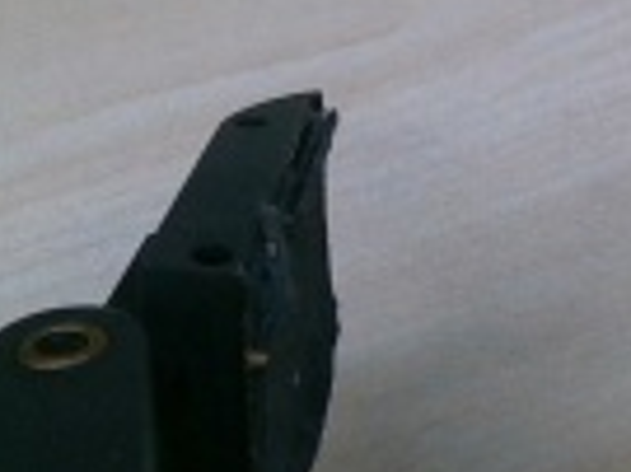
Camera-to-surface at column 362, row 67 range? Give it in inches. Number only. 6.0
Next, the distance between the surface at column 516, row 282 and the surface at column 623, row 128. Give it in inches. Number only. 1.2
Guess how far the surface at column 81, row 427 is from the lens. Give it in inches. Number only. 2.6
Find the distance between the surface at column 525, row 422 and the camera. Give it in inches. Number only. 5.1
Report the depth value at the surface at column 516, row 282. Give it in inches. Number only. 5.4
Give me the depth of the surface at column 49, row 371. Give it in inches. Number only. 2.8
